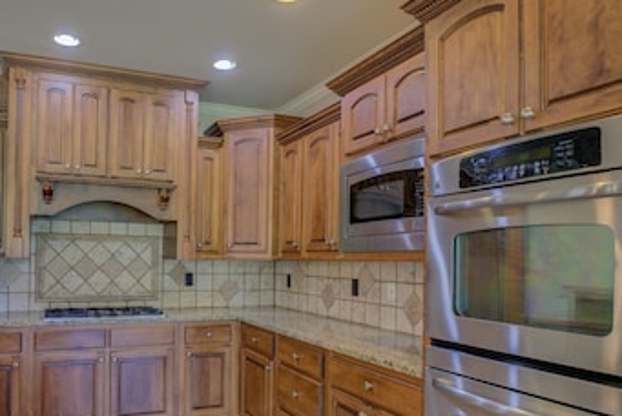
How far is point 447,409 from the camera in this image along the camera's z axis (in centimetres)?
176

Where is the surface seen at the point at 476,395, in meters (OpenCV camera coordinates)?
(0.53, 0.62, 1.67)

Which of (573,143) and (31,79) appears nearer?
(573,143)

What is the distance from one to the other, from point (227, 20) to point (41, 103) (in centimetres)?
140

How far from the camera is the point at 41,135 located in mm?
3102

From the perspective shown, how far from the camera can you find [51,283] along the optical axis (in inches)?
136

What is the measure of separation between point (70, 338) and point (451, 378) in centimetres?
246

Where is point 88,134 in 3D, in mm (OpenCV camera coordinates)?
(-1551, -510, 3248)

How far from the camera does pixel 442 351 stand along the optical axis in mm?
1817

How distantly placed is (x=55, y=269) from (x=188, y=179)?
4.09 ft

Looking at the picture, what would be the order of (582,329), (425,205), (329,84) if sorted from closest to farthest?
(582,329) < (425,205) < (329,84)

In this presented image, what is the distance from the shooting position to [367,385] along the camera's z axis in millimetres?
2255

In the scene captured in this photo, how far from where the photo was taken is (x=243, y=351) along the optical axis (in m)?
3.51

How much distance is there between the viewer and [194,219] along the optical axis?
363cm

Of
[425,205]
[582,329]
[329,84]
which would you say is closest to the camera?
[582,329]

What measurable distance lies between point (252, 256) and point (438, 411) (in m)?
2.18

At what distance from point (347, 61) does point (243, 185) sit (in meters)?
1.13

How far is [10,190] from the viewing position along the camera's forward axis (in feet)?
10.00

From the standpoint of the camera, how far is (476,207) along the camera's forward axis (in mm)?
1733

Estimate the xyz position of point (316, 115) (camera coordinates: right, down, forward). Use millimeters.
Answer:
(3, -580, 3309)

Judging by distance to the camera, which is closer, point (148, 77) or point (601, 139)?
point (601, 139)

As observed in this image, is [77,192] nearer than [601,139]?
No

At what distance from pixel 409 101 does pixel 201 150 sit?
1.90m
